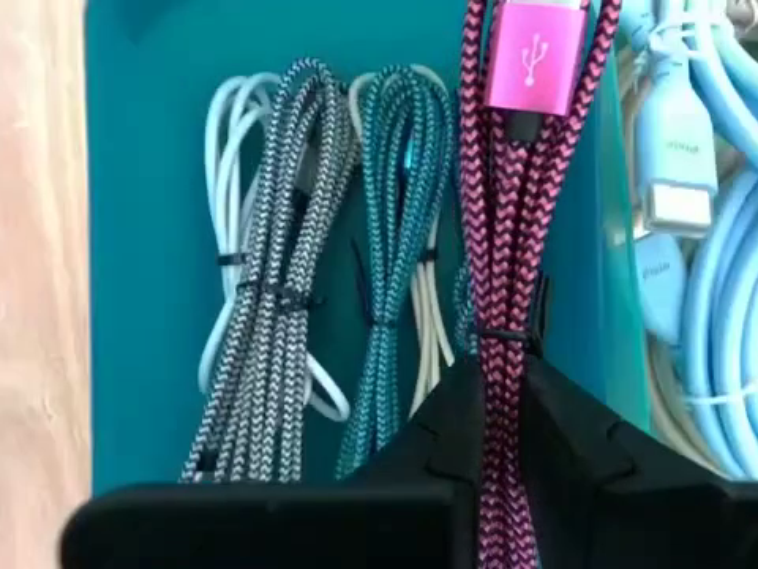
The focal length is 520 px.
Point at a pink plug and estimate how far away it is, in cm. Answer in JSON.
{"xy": [542, 26], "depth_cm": 8.9}
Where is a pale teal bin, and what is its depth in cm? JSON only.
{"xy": [166, 45], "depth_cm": 18.8}
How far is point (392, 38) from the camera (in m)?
0.20
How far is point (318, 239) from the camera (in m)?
0.17
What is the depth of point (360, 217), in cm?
17.8
